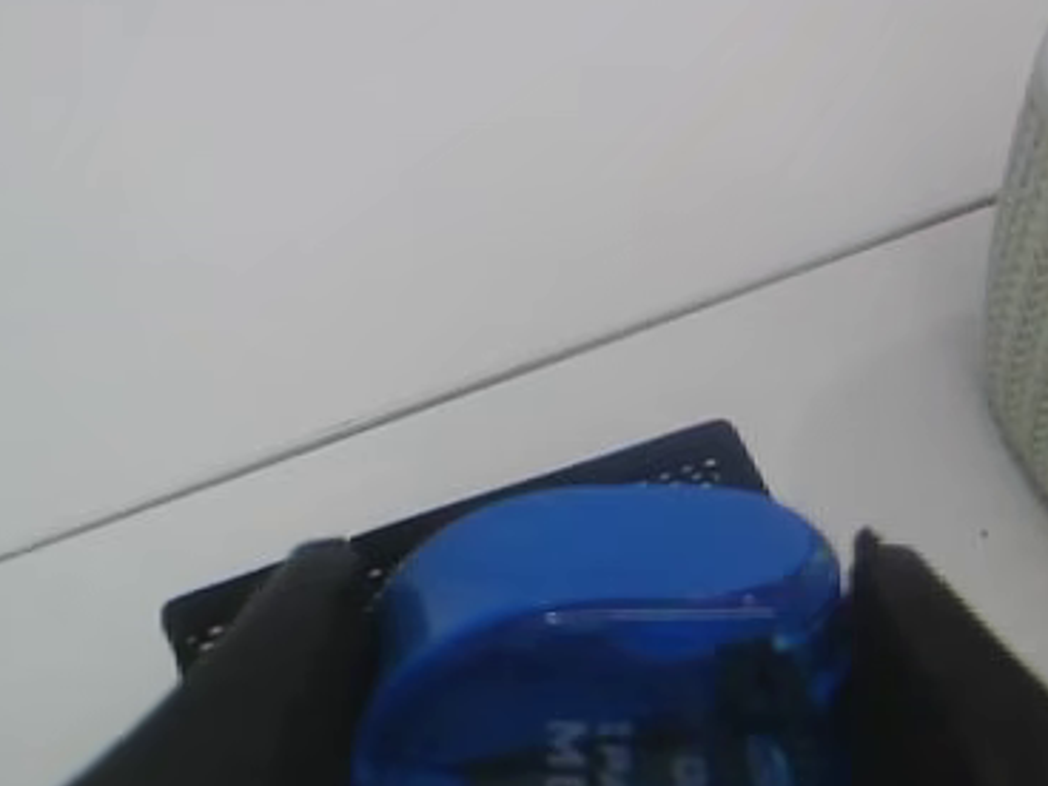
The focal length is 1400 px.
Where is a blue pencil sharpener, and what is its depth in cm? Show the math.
Position in the image: (602, 716)
Edge pixels: (367, 700), (827, 739)
Size in pixels = √((827 - 367)² + (739 - 700)²) = 462 px
True size ≈ 3.3 cm
Distance = focal length × true size / size in pixels = 1400 × 3.3 / 462 = 10.0 cm
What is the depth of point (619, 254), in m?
0.336
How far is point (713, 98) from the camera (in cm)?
37.3
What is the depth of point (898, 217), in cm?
35.0
